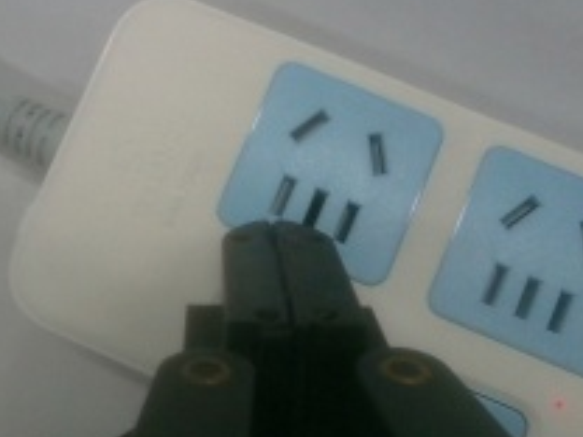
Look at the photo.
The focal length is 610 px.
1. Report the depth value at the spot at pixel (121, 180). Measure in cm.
The spot at pixel (121, 180) sits about 11.3cm away.
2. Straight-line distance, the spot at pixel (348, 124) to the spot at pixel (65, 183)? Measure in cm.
Roughly 5.5cm.
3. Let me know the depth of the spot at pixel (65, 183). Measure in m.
It's roughly 0.112m from the lens.
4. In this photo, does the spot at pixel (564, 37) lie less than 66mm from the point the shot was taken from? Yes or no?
No
